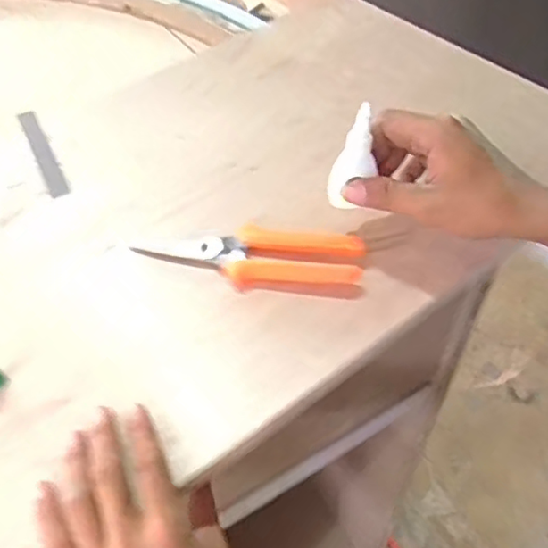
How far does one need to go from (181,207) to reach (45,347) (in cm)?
16.8

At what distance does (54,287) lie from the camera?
46.1cm

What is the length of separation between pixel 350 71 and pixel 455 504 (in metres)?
1.292

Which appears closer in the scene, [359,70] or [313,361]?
[313,361]

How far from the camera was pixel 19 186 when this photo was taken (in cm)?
54.0

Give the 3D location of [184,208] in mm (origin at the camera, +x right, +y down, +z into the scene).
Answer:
(-79, -57, 511)

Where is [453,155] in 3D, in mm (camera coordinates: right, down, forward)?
(119, -78, 397)

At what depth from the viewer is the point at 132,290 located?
1.503 ft

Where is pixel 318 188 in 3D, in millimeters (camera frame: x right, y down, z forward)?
(40, -77, 537)

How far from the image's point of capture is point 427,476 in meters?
1.604

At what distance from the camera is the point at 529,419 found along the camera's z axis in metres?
1.708

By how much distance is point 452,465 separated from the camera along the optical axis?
5.320ft

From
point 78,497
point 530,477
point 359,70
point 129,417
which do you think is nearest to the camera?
point 78,497

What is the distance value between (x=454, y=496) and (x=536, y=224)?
138.2 centimetres

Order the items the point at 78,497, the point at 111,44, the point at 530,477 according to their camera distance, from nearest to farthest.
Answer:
1. the point at 78,497
2. the point at 111,44
3. the point at 530,477

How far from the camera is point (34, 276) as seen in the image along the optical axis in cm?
46.7

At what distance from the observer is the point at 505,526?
60.10 inches

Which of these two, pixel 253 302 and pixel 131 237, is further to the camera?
pixel 131 237

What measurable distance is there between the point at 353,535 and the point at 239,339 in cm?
114.6

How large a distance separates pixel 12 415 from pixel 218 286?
0.173m

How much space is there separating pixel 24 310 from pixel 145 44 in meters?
0.533

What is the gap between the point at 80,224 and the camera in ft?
1.661

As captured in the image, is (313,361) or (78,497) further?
(313,361)
